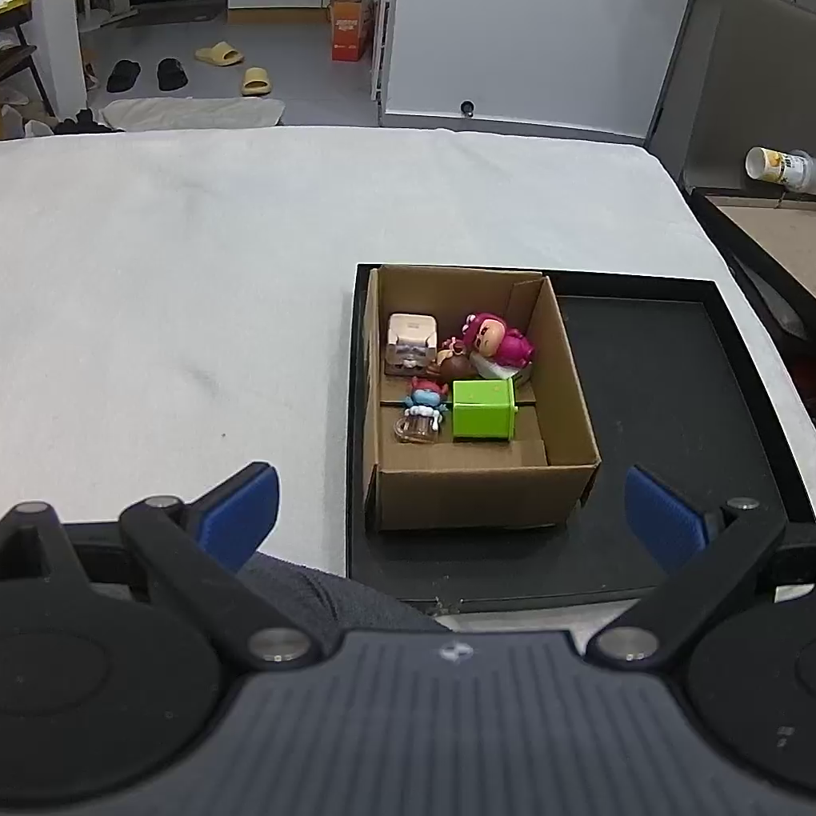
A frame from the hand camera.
Of the left or right border of the picture, which does the brown-lined tray located at (797, 250) sit nearer to?
Right
If this photo were rotated 90 degrees clockwise, would the open cardboard box located at (573, 402) end up nearer the top or bottom?
Bottom
To tow the open cardboard box located at (573, 402) toward the nearer side edge of the picture, do you pull it right?
Yes
